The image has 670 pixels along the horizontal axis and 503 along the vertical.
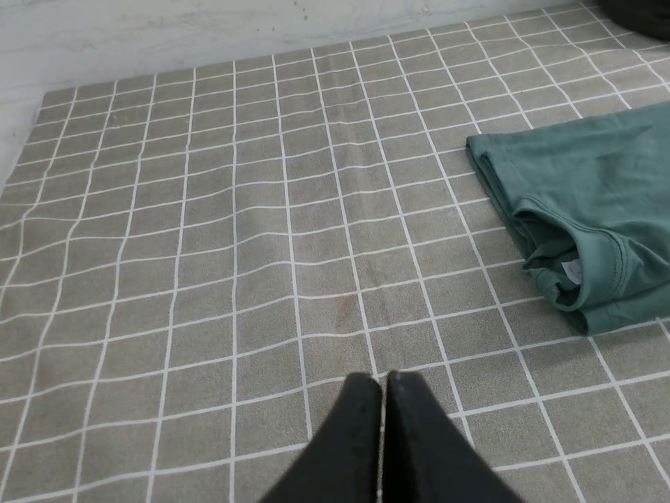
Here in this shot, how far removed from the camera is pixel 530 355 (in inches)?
15.79

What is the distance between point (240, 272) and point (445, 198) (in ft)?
0.598

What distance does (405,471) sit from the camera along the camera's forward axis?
0.085m

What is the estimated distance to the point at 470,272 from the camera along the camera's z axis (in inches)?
18.24

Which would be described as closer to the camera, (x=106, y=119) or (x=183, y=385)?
(x=183, y=385)

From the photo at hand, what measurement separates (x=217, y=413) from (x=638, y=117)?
44.7 cm

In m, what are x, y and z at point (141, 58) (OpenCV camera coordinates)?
(-0.237, -0.237, 0.796)

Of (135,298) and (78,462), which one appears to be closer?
(78,462)

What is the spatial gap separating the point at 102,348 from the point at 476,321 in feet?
0.884

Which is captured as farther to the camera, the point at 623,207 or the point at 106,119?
the point at 106,119

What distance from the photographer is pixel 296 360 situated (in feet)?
1.406

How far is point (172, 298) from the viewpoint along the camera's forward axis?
0.494 meters

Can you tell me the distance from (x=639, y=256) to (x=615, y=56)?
0.357 meters

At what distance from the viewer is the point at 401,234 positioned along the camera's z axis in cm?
50.7

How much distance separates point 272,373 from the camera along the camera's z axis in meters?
0.426

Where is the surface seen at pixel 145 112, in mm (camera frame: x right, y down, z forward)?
(-211, -155, 722)

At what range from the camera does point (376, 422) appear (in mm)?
94

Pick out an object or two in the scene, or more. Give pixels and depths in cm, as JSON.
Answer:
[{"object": "small white neck label", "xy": [571, 270], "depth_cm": 39.9}]
